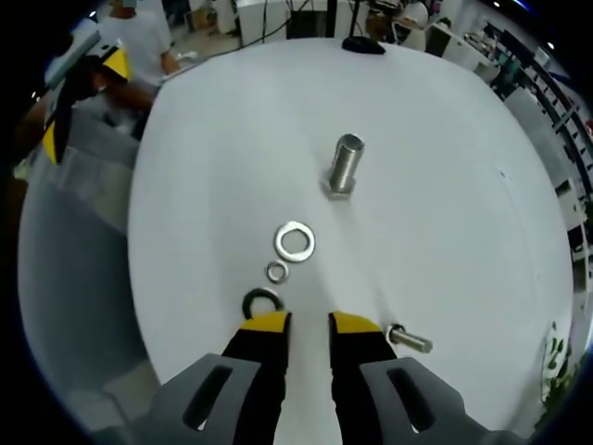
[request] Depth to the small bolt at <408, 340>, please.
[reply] 4.2 in
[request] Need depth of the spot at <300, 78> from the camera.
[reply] 9.5 in
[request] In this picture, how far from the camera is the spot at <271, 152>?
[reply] 7.7 in
